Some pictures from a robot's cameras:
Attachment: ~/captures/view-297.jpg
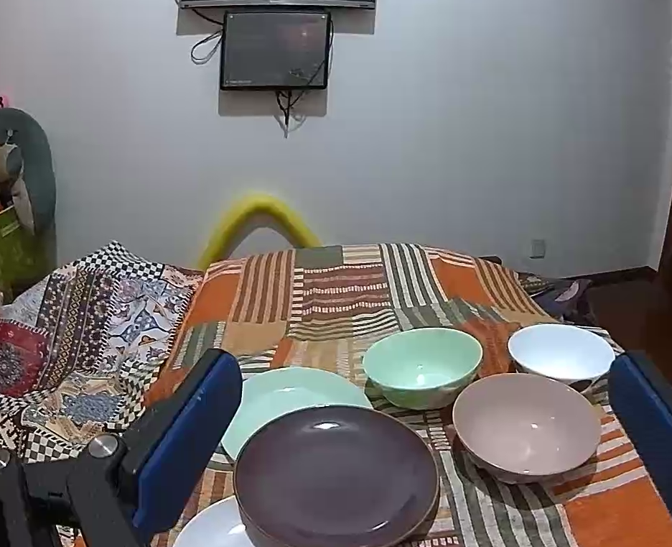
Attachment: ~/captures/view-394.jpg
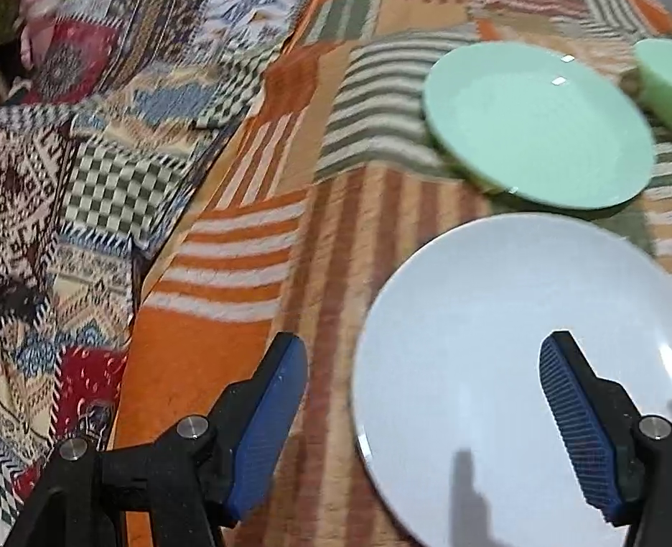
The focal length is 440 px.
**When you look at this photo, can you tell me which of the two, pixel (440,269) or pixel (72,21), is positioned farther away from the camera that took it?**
pixel (72,21)

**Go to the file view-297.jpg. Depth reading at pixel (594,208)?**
about 195.5 cm

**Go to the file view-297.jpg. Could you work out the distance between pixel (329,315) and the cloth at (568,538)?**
about 59.4 cm

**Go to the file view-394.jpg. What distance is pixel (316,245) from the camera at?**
about 25.5 cm

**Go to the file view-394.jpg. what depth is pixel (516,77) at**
about 32.3 cm

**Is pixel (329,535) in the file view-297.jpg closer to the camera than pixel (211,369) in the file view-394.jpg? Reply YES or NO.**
NO

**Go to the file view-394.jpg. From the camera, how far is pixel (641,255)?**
about 21.2 cm

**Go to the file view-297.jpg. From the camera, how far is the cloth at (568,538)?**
about 32.1 cm

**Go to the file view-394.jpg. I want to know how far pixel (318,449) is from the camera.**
about 18.6 cm

